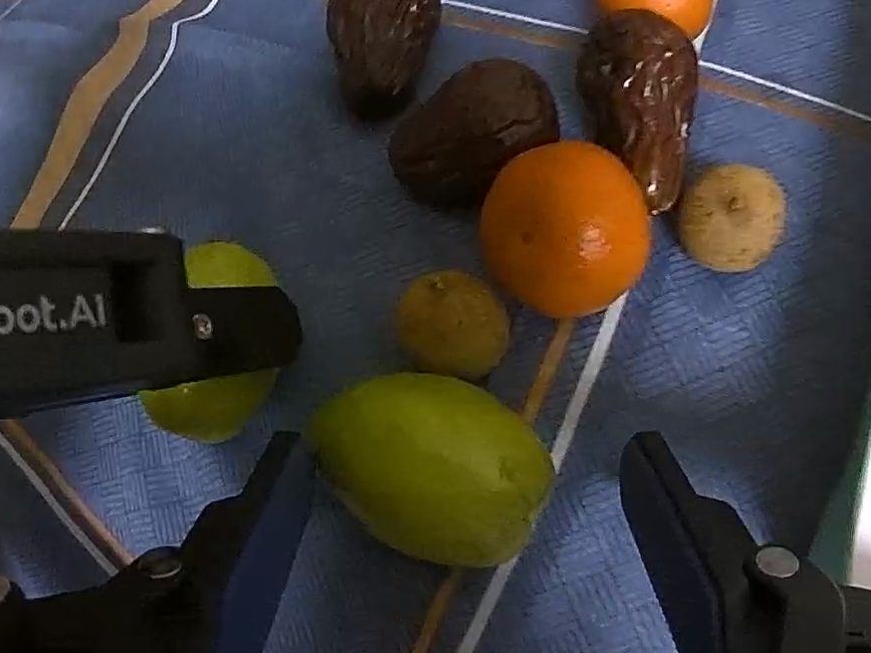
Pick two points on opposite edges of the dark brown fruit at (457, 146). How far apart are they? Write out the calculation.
Physical size ≈ 4.5 cm
Opposite edges: (406, 191), (540, 76)
Size in the image = √((540 − 406)² + (191 − 76)²) = 177 px
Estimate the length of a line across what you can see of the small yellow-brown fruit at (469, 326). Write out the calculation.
Physical size ≈ 2.6 cm
Opposite edges: (395, 311), (510, 335)
Size in the image = √((510 − 395)² + (335 − 311)²) = 117 px
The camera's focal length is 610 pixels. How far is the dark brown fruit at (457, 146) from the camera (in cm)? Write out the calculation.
Depth = focal length × physical size ÷ size in the image = 610 × 4.5 ÷ 177 = 15.5 cm
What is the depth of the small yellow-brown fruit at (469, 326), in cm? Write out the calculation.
Depth = focal length × physical size ÷ size in the image = 610 × 2.6 ÷ 117 = 13.6 cm
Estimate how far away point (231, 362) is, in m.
0.12
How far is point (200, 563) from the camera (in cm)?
7.2
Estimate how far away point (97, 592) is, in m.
0.06
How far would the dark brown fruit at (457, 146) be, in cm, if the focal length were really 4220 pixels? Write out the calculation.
Depth = focal length × physical size ÷ size in the image = 4220 × 4.5 ÷ 177 = 107.3 cm
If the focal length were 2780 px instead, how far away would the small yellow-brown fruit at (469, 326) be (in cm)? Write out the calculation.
Depth = focal length × physical size ÷ size in the image = 2780 × 2.6 ÷ 117 = 61.8 cm
